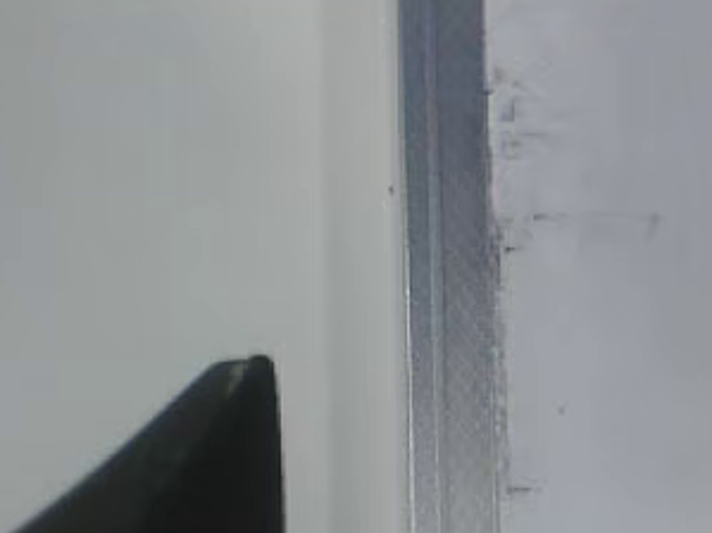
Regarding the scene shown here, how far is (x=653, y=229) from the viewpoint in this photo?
22.9 centimetres

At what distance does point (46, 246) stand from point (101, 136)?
0.02m

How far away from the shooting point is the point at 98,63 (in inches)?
9.43

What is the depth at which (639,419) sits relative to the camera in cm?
23.3

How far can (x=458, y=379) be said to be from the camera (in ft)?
0.77

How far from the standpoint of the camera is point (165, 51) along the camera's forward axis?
0.781 feet

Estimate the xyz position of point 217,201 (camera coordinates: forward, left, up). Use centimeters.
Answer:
(24.0, 2.7, 1.3)

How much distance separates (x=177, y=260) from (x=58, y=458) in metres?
0.04

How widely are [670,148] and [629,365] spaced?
0.144 ft

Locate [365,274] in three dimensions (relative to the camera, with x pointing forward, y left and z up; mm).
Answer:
(238, -2, -2)

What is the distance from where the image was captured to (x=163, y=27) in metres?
0.24

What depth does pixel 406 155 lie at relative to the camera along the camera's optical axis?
0.768 feet

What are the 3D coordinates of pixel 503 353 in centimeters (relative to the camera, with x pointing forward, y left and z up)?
(23.4, -2.9, -1.7)

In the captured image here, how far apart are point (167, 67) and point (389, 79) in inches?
1.73

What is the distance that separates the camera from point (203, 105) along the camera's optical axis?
23.8 cm

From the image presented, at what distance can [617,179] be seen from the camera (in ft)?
0.75

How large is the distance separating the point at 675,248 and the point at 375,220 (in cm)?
6.0

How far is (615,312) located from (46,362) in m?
0.11
